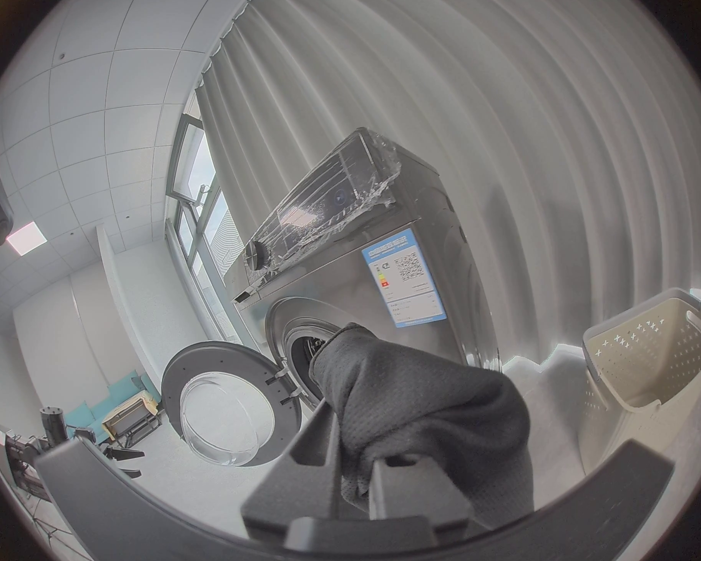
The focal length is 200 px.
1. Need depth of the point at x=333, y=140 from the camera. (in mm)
761 mm
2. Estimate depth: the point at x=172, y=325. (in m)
3.076 m
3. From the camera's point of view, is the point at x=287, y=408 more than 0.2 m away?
yes
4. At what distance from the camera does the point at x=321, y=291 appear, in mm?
316 mm
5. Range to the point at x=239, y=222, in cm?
128.4 cm
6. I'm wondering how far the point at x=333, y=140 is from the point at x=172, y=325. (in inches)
173.8 in
